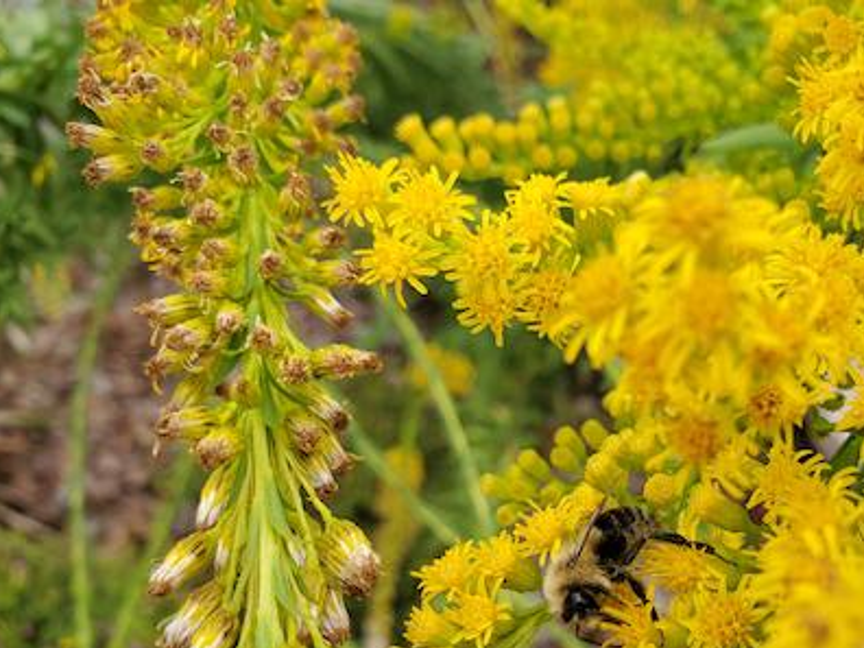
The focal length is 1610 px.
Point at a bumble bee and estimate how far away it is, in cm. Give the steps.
Pixel: (603, 568)
Opposite edges: (553, 614), (655, 520)
Size in the image = √((655 - 553)² + (614 - 520)²) = 139 px
Physical size ≈ 1.3 cm
Distance from the camera = focal length · physical size / size in the image = 1610 · 1.3 / 139 = 15.1 cm
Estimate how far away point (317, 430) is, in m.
0.15
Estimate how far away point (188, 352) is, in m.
0.15
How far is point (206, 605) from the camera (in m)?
0.14
